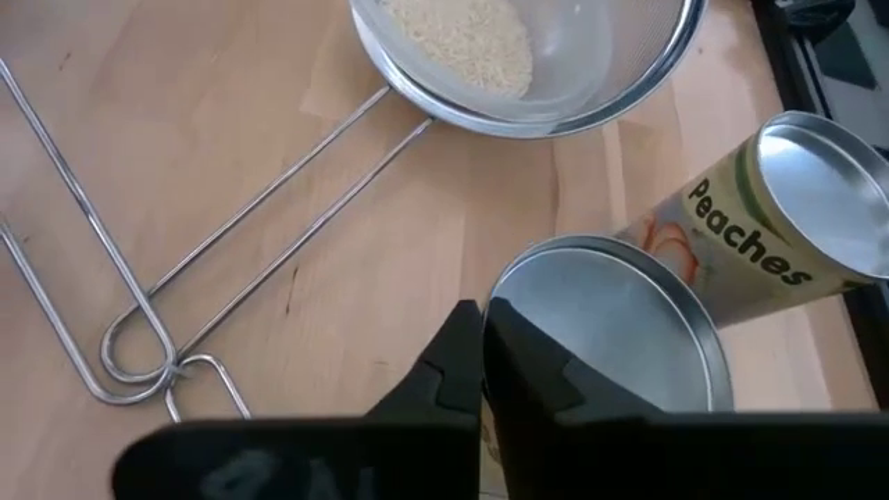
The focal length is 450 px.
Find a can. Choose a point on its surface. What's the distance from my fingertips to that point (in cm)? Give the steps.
Where the fingertips would meet: pixel (487, 327), depth ≈ 10.9 cm
Can: pixel (767, 235), depth ≈ 15.4 cm
Forward = object depth − fingertip depth = 15.4 − 10.9 = 4.5 cm
Right of the fingertips ≈ 10.1 cm
Down from the fingertips ≈ -2.4 cm
Total distance = √(forward² + right² + down²) = √(4.5² + 10.1² + (-2.4)²) = 11.3 cm
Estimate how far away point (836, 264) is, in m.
0.145
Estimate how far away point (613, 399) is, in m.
0.062
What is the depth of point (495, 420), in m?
0.089
